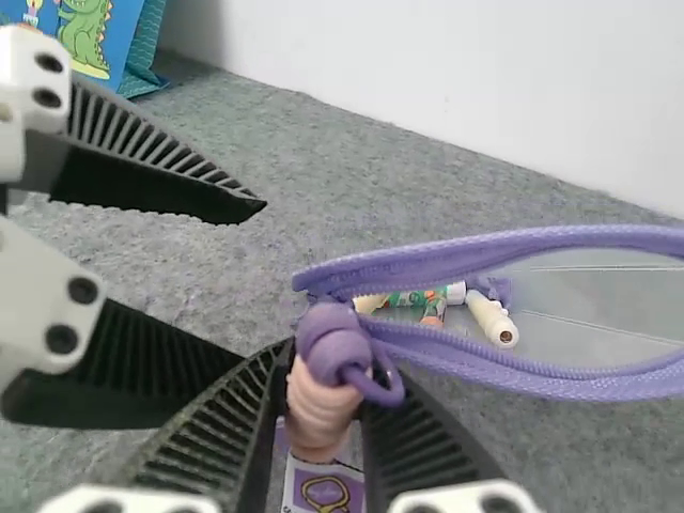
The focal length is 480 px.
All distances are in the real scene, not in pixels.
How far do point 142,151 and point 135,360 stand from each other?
58 millimetres

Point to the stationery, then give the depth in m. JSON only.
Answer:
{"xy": [429, 298], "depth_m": 0.316}

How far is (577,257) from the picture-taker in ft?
1.243

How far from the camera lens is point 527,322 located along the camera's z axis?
326mm

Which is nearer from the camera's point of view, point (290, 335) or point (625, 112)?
point (290, 335)

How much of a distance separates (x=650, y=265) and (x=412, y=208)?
19.0 centimetres

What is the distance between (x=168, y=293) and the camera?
0.319 m

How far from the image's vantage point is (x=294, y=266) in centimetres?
34.6

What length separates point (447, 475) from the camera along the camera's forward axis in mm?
83

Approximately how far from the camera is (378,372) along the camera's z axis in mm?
112

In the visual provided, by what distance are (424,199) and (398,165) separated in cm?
5.5

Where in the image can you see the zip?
[502, 262]

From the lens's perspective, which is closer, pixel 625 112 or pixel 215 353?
pixel 215 353

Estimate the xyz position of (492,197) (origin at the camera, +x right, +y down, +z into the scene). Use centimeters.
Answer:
(12.4, -5.4, 42.8)

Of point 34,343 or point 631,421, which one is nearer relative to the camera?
point 34,343

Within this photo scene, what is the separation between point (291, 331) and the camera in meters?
0.303

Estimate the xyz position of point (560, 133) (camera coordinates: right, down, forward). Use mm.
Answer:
(188, -113, 438)

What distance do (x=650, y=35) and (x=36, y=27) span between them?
0.576 meters

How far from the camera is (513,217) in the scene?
0.409 metres
